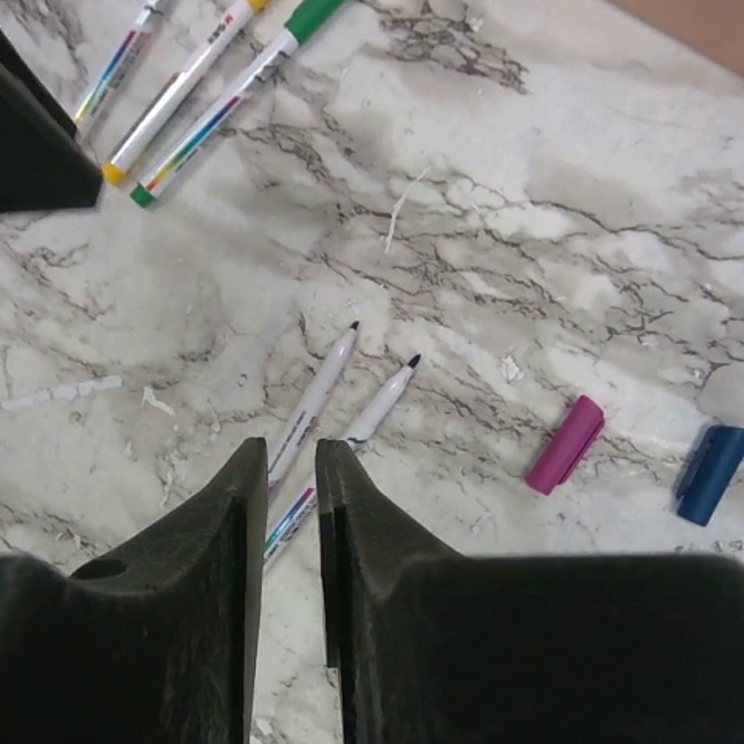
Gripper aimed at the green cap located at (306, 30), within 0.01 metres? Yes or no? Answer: No.
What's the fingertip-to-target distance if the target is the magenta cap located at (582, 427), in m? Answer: ~0.143 metres.
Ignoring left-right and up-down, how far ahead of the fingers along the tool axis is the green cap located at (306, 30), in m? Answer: ~0.200 metres.
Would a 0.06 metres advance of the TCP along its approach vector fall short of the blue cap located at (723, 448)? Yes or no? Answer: No.
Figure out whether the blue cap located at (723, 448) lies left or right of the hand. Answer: Right.
